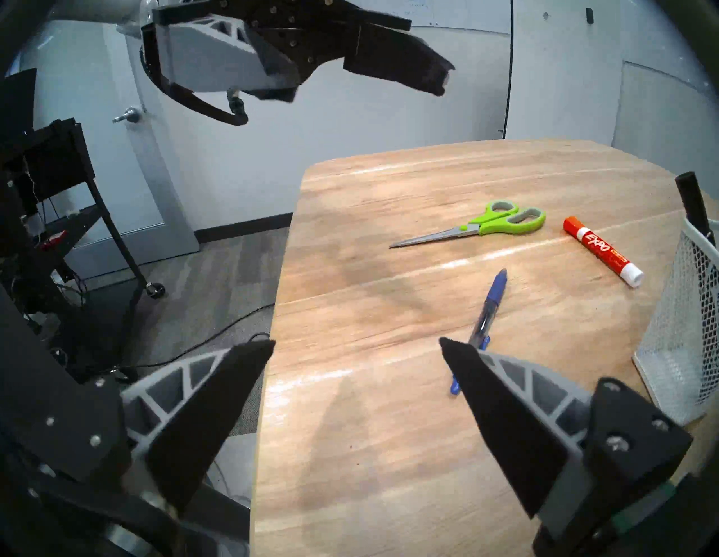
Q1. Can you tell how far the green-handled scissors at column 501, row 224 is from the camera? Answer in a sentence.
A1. From the lens, the green-handled scissors at column 501, row 224 are about 30.9 centimeters away.

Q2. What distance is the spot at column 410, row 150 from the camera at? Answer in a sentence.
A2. Judging by eye, the spot at column 410, row 150 is 67.2 centimeters from the camera.

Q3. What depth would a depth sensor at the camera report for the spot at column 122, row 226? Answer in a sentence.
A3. The estimated depth of the spot at column 122, row 226 from the camera is 167.0 centimeters.

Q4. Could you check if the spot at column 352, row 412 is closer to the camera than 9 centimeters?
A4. no

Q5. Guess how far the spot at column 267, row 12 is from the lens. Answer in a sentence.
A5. The spot at column 267, row 12 sits 12.8 centimeters from the camera.

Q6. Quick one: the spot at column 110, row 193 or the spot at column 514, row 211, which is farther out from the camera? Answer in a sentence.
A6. When the spot at column 514, row 211 and the spot at column 110, row 193 are compared by camera distance, the farther is the spot at column 110, row 193.

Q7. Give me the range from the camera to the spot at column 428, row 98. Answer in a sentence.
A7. Looking through the camera, the spot at column 428, row 98 is about 174.0 centimeters away.

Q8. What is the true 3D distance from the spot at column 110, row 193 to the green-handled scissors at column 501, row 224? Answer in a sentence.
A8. Measured point to point, the spot at column 110, row 193 and the green-handled scissors at column 501, row 224 are 219.6 centimeters apart.

